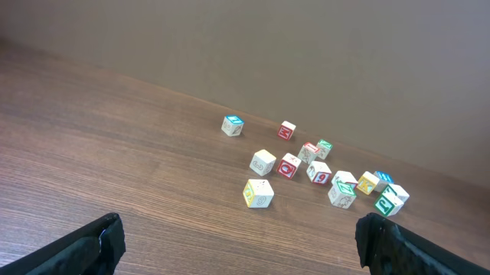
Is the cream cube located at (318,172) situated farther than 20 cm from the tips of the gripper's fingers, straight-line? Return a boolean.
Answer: true
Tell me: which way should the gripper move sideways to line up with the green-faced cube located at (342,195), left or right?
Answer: right
